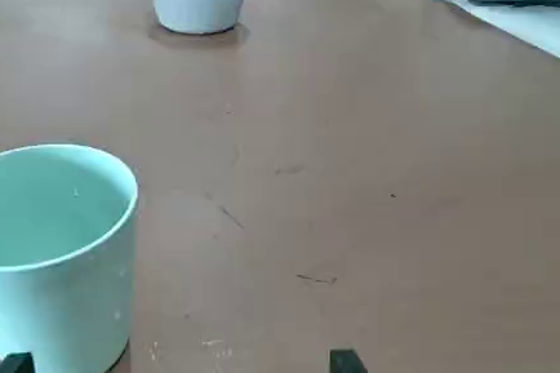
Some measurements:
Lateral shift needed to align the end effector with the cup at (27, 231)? It's 7.7 centimetres to the left.
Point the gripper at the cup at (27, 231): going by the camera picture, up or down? Up in the wrist-cam view.
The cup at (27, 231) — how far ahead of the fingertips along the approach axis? The cup at (27, 231) is 7.5 centimetres ahead.
